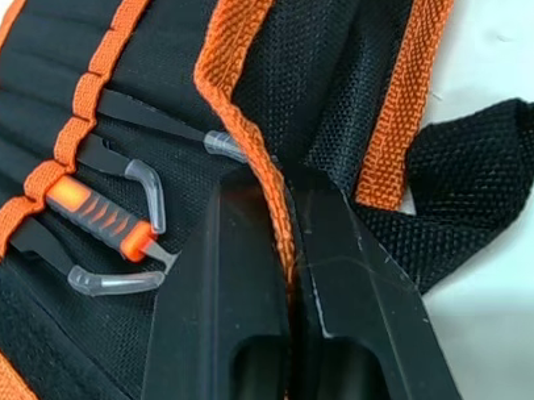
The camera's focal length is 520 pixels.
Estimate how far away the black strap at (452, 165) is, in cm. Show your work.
Real span ~ 2.3 cm
Endpoints: (422, 130), (506, 228)
Span in the image = sqrt((506 - 422)**2 + (228 - 130)**2) = 129 px
Depth = focal length * real span / span in the image = 520 * 2.3 / 129 = 9.3 cm
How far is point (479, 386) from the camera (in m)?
0.090
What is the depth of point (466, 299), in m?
0.098
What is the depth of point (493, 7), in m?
0.119
